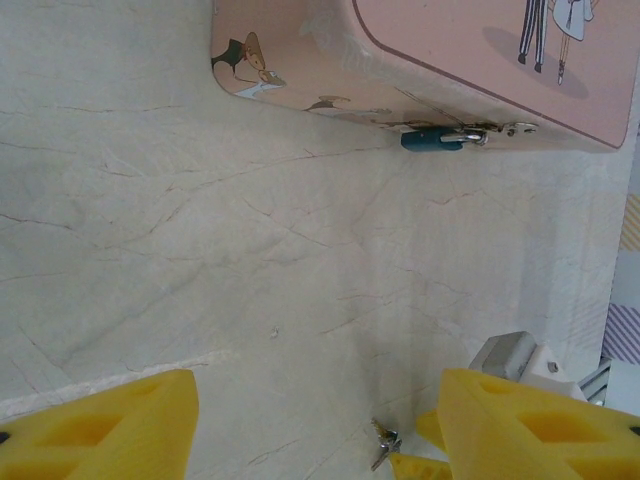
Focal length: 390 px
Input: If the padlock at (432, 139) is the reference, is the pink tin at (469, 60) farther from the camera or closer?
Output: closer
Input: As seen from the wrist camera, should the padlock at (432, 139) be pushed left or right so that it lines up with the gripper?
Output: left
Input: Is 0.063 m forward too far, in the sense that the gripper's fingertips would go past the key at (383, 441)? True or false?
Output: false
Input: Which direction should the gripper move sideways to give the pink tin at (469, 60) a wide berth?
Output: left
Input: On screen, must the key at (383, 441) move down or up to reach the pink tin at (469, 60)?
Output: up
Input: Which side of the jaws is the key at (383, 441) on in the picture, left or right?
Output: right
Input: robot gripper, reach the padlock at (432, 139): which vertical image direction?
Output: up
